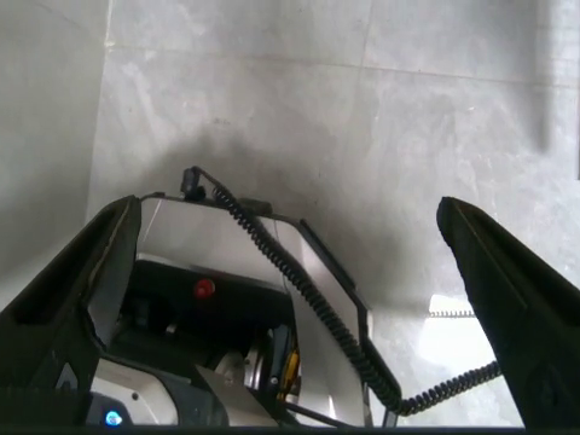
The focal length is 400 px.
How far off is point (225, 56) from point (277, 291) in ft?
1.730

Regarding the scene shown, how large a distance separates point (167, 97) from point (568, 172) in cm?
77.4

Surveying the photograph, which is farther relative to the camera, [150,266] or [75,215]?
[75,215]

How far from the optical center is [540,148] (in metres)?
0.701

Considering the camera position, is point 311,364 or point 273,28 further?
point 273,28

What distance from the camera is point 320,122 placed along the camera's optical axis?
30.90 inches

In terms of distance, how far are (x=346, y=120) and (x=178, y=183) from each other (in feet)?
1.249

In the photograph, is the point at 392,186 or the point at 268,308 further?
the point at 392,186

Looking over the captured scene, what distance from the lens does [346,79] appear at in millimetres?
769

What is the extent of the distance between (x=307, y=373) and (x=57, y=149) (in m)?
0.678

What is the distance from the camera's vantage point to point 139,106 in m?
0.870

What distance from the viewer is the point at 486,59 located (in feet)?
2.340

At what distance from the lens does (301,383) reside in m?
0.537

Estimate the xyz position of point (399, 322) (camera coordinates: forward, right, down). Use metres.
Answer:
(0.791, 0.212, 0.204)

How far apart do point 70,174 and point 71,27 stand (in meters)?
0.306

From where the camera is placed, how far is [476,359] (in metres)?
0.760

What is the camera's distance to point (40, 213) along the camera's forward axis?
0.792 m

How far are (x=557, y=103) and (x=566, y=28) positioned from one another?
0.122 meters

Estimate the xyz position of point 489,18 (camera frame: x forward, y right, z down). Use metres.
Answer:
(0.709, 0.345, -0.345)

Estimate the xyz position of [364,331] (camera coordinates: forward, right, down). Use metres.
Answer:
(0.530, 0.097, 0.150)

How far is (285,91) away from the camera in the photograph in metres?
0.796
